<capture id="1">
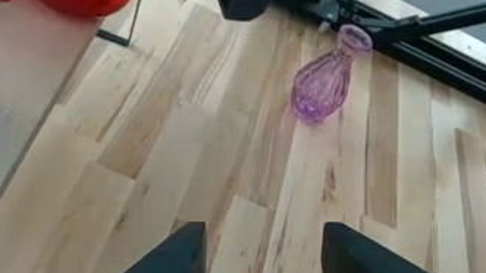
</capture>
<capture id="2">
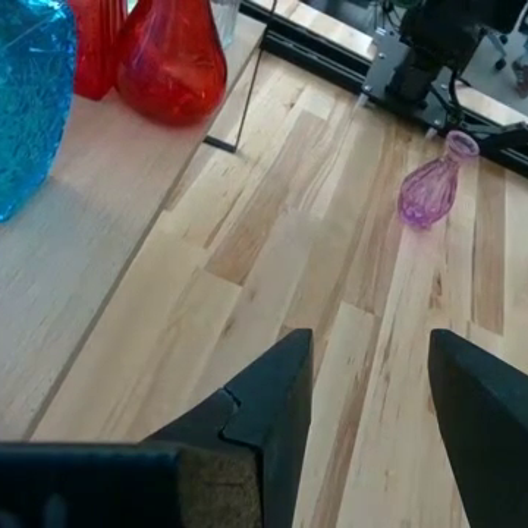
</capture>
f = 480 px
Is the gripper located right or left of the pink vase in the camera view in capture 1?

Left.

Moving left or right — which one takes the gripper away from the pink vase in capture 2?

Left.

